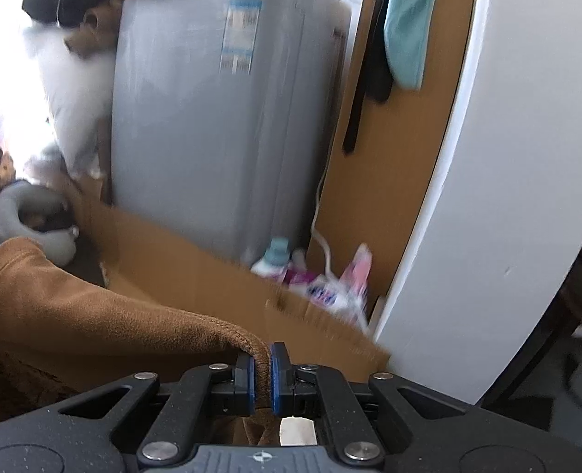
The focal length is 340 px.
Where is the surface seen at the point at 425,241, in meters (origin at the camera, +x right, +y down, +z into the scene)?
(0.209, 0.005, 0.501)

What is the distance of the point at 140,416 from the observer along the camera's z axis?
6.4 centimetres

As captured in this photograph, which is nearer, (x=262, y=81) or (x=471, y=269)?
(x=471, y=269)

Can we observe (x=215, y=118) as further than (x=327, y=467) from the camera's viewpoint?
Yes

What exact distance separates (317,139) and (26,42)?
90.6 cm

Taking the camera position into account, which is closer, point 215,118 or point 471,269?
point 471,269

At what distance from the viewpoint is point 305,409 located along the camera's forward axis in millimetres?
88

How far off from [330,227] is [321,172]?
153mm

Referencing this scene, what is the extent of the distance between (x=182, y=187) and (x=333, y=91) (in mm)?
462

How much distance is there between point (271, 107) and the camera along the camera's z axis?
0.65m

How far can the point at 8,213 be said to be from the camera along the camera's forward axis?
70.1cm

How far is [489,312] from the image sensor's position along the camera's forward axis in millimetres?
476

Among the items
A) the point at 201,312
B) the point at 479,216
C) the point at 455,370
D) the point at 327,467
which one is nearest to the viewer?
the point at 327,467

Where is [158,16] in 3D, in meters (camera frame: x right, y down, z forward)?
(-0.288, -0.514, 0.623)

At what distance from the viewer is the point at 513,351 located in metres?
0.47

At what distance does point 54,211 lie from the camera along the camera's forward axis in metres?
0.85

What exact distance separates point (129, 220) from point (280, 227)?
0.39 metres

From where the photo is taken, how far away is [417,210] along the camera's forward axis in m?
0.82

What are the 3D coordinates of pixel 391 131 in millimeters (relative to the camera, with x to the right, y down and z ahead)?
(245, -258, 784)

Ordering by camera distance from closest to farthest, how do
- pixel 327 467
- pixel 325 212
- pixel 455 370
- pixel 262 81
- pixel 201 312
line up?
pixel 327 467 → pixel 455 370 → pixel 262 81 → pixel 201 312 → pixel 325 212

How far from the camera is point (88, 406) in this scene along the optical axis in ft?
0.20

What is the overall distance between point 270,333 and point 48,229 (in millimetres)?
739

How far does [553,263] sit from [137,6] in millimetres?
992
